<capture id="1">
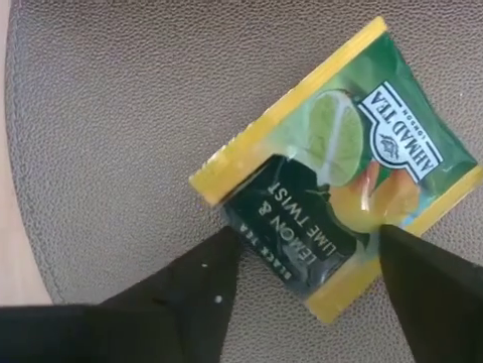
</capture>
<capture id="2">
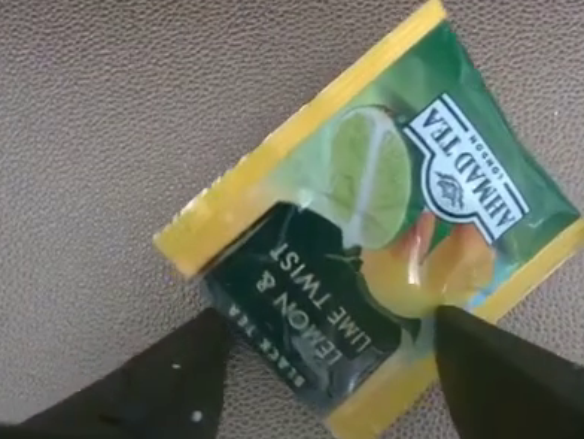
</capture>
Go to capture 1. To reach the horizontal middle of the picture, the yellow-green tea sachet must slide left.
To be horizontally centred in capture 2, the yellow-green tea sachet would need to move left.
